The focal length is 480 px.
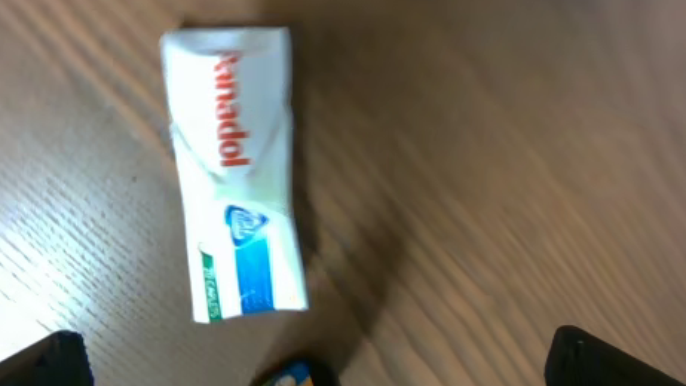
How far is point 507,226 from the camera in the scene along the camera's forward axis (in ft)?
0.89

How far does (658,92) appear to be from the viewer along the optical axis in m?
0.28

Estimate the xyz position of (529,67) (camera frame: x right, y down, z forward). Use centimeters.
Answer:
(9.6, -6.5, 25.7)

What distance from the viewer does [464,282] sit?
0.27m

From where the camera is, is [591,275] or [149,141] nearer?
[149,141]

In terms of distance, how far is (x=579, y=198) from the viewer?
27.9cm

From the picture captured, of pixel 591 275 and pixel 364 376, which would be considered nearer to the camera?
pixel 364 376

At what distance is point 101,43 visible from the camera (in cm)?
20.2

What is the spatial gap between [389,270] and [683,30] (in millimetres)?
209

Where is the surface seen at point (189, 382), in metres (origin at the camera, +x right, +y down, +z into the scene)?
(-0.078, 0.096, 0.239)

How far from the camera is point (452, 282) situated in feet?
0.88

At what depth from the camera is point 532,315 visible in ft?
0.94

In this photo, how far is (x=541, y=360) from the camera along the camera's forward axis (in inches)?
11.56

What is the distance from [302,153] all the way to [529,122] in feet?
0.40

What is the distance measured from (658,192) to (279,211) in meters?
0.23

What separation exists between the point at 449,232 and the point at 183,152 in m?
0.14

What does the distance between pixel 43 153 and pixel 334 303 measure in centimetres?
15.7

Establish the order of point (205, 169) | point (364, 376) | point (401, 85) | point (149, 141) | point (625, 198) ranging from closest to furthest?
1. point (205, 169)
2. point (149, 141)
3. point (401, 85)
4. point (364, 376)
5. point (625, 198)

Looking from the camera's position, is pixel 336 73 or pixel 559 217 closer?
pixel 336 73

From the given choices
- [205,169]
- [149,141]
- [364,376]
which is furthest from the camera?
[364,376]

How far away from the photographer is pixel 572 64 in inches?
10.32

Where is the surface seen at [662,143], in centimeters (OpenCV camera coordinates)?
(18.1, -2.8, 28.7)

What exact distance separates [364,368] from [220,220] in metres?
0.12
